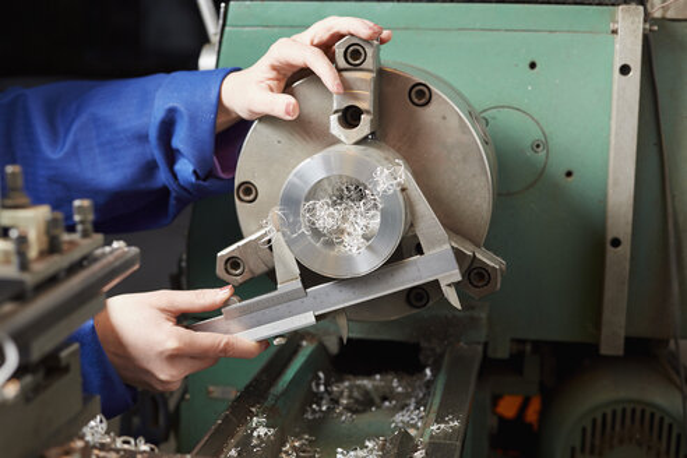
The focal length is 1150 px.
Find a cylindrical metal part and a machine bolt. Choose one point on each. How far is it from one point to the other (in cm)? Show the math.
Cylindrical metal part: pixel (328, 190), depth ≈ 105.9 cm
Machine bolt: pixel (55, 232), depth ≈ 86.5 cm
Difference in the image plane ≈ 20.6 cm
Depth difference = 105.9 - 86.5 = 19.4 cm
Distance = sqrt(difference in the image plane^2 + depth difference^2) = sqrt(20.6^2 + 19.4^2) = 28.3 cm
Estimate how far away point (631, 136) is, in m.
1.29
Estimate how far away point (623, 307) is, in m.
1.30
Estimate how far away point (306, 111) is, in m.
1.13
